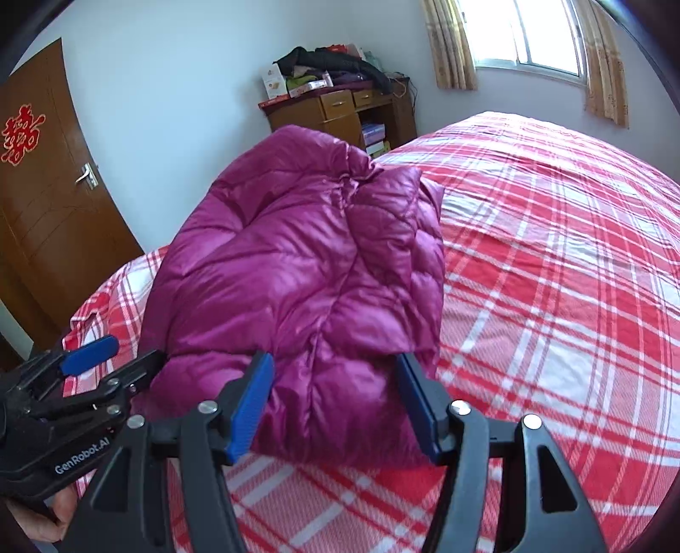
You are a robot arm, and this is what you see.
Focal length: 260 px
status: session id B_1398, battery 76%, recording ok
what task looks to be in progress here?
Someone seems to be folding a puffy jacket on a bed.
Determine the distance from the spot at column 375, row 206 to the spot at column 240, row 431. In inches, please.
7.2 in
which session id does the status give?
The session id is B_1398.
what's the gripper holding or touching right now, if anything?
A puffy purple jacket
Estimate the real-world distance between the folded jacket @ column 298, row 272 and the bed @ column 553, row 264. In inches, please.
8.9 in
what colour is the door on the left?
Brown
